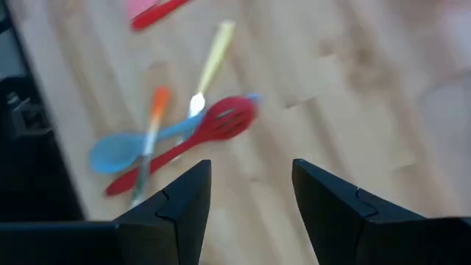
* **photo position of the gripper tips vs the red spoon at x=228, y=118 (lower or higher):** Lower
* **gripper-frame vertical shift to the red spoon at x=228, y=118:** Down 4.3 cm
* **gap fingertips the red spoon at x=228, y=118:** 21.9 cm
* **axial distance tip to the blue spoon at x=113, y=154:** 23.6 cm
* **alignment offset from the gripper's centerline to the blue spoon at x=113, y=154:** Left 19.7 cm, down 10.6 cm
